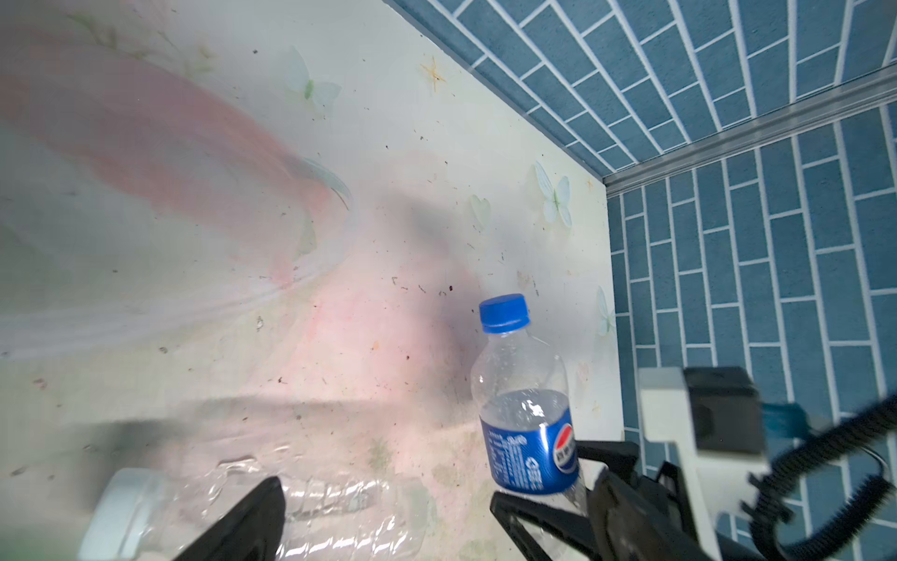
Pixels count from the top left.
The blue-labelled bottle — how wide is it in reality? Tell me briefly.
The estimated width of the blue-labelled bottle is 55 mm.
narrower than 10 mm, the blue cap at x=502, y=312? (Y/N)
N.
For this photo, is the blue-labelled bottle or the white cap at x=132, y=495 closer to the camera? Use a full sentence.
Out of the blue-labelled bottle and the white cap at x=132, y=495, closest to the camera is the white cap.
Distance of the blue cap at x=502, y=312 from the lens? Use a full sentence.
The camera sees the blue cap at x=502, y=312 at a depth of 194 mm.
